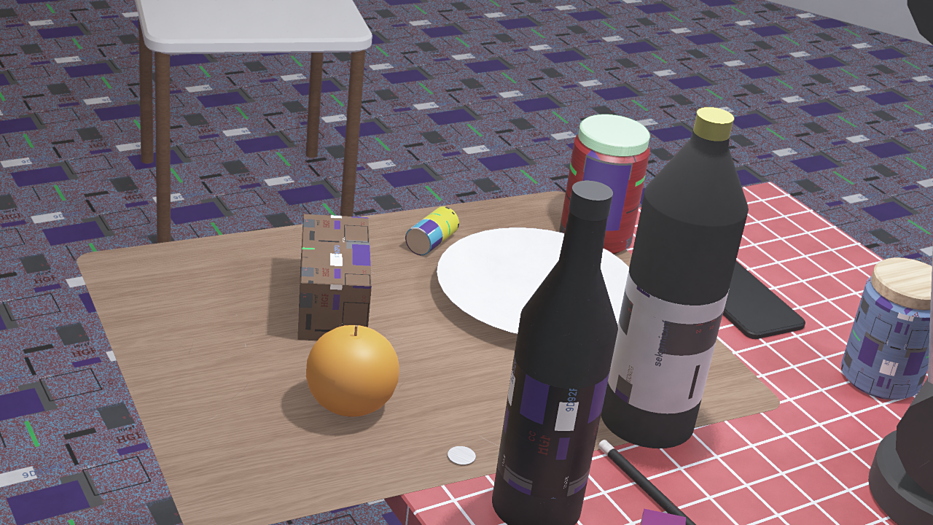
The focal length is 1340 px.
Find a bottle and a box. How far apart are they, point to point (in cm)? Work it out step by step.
Bottle: pixel (676, 289), depth ~ 112.6 cm
Box: pixel (334, 274), depth ~ 127.9 cm
Gap across the image ~ 30.3 cm
Depth gap = 127.9 - 112.6 = 15.3 cm
Distance = sqrt(gap across the image**2 + depth gap**2) = sqrt(30.3**2 + 15.3**2) = 33.9 cm
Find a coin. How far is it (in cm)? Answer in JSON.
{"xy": [461, 456], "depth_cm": 117.0}
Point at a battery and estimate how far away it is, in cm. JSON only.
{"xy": [431, 230], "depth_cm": 144.5}
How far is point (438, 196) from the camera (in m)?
3.07
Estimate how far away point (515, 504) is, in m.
1.09
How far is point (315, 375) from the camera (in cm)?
117.0
